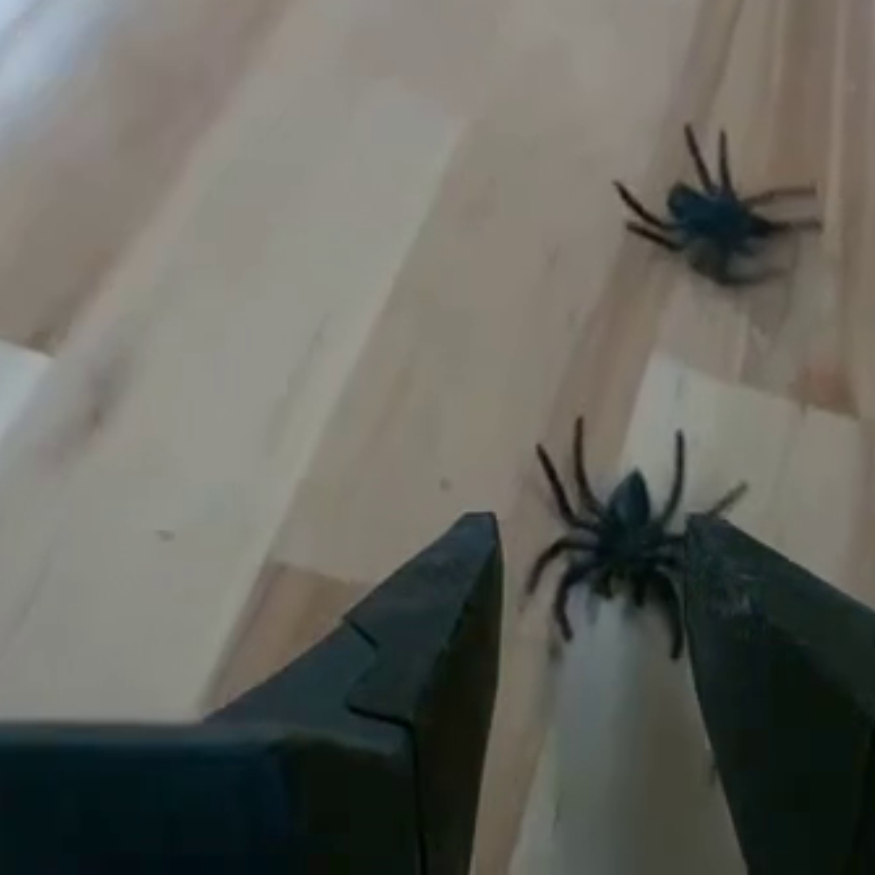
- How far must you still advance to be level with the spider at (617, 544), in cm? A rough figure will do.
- 1 cm.
